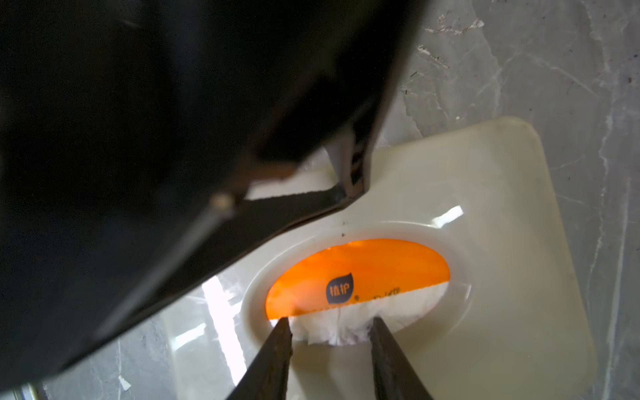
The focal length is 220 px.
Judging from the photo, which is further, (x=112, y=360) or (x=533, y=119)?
(x=112, y=360)

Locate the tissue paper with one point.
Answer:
[349, 327]

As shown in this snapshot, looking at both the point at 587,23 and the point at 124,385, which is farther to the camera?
the point at 124,385

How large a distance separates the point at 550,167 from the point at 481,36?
116 millimetres

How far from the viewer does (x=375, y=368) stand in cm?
8.9

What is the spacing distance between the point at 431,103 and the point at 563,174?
11.8cm

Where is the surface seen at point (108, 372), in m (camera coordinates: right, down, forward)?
(-0.199, 0.146, 0.204)

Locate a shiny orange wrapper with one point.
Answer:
[357,273]

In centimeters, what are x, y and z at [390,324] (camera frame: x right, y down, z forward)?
(3.4, 6.1, 11.9)

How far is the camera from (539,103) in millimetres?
184

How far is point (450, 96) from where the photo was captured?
0.621ft

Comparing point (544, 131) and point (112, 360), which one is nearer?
point (544, 131)

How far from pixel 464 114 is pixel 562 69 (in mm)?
84

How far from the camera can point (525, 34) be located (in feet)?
0.61

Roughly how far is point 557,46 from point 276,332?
0.28 meters

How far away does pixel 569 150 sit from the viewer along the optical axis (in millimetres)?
181

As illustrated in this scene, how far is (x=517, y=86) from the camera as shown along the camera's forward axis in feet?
0.61

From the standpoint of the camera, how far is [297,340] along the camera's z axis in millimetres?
120

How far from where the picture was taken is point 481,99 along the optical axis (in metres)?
0.19
